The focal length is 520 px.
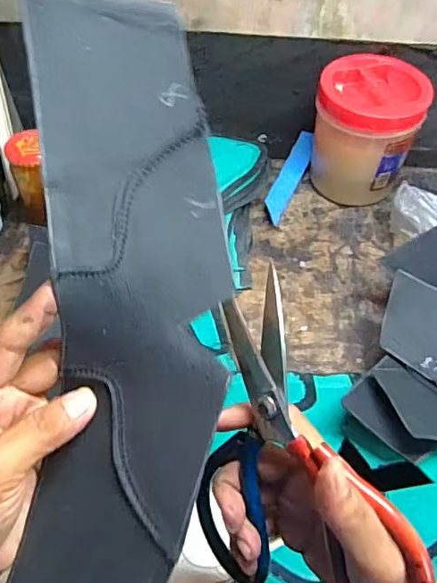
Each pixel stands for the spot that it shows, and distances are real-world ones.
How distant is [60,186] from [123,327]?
7.4 centimetres

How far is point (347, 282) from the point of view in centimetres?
59.7

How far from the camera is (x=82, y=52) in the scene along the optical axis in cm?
24.4

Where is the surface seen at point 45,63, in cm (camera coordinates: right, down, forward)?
(-8.2, -10.8, 24.0)

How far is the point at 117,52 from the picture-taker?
0.247 m

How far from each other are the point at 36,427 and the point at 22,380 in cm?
2.8

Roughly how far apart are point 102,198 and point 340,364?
0.356 metres

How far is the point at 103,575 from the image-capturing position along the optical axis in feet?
0.802

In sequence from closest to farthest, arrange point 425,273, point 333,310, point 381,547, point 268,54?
point 381,547 < point 425,273 < point 333,310 < point 268,54

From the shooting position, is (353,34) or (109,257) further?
(353,34)

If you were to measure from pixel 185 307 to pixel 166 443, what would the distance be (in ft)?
0.214

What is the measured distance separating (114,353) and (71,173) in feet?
0.295

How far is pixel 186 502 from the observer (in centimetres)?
24.0

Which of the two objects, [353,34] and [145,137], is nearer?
[145,137]

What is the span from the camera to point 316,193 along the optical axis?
682 mm

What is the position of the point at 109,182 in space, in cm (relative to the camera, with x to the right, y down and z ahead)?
(-5.3, -5.3, 24.9)

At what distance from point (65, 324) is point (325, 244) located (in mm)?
436

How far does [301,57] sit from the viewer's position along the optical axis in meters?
0.655

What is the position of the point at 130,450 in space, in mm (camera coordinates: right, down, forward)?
(-43, 77, 252)

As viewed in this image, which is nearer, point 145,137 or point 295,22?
point 145,137

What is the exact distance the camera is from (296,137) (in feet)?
2.394

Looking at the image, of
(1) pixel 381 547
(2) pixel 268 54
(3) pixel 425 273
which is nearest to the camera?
(1) pixel 381 547

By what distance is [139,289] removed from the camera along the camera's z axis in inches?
9.90
